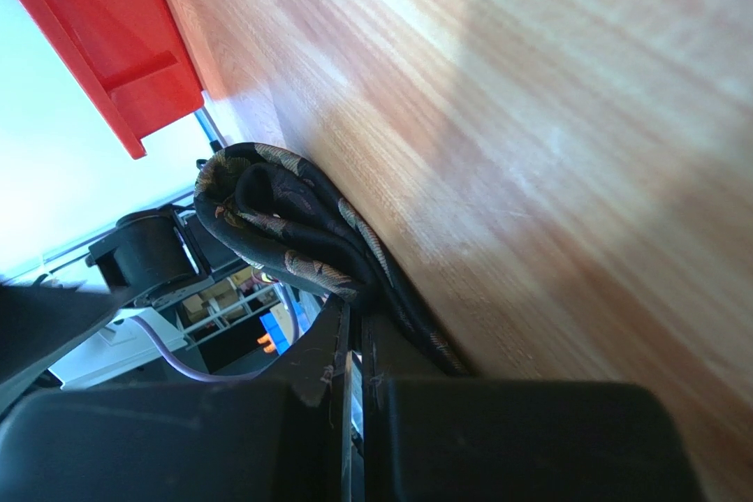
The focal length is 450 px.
Prompt: Estimate how much forward motion is left before the fingertips draw level with the fabric seen at (273, 209). Use cm.
Response: Approximately 2.7 cm.

Prompt: Is the target, the fabric seen at (273, 209), left or right of where the fingers are?
Response: Left.

